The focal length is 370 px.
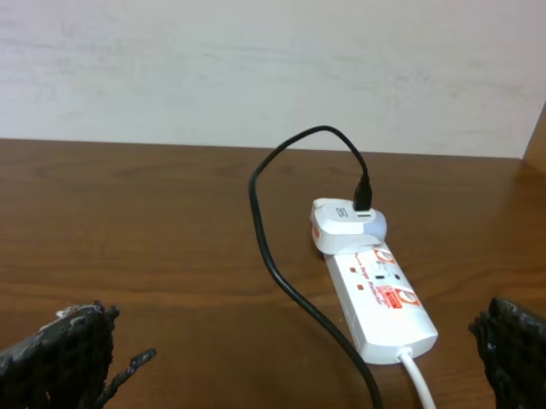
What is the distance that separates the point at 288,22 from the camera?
531mm

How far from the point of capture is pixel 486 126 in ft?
2.13

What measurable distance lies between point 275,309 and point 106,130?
0.42m

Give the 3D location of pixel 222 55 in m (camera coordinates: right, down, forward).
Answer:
(-0.074, -0.220, 0.545)

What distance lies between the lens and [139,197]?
18.37 inches

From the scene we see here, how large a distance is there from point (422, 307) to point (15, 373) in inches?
11.85

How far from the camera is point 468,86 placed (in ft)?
1.99

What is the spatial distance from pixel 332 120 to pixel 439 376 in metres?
0.44

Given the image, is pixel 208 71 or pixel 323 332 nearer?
pixel 323 332

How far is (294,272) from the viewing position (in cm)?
36.5

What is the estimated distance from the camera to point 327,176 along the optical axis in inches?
21.72

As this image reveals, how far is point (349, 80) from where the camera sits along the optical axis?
1.910ft

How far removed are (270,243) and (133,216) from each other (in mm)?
161

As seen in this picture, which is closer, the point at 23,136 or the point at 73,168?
the point at 73,168

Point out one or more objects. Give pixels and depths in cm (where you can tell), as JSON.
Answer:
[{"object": "wooden table", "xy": [98, 227], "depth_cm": 40.5}, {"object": "white power strip", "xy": [382, 298], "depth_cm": 30.6}, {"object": "black cable", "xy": [257, 216]}, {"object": "white adapter", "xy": [337, 225], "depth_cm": 34.5}]

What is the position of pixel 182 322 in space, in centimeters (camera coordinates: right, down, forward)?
(-7.3, 9.6, 30.4)

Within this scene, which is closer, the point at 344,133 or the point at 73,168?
the point at 73,168

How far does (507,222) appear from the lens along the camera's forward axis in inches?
18.92
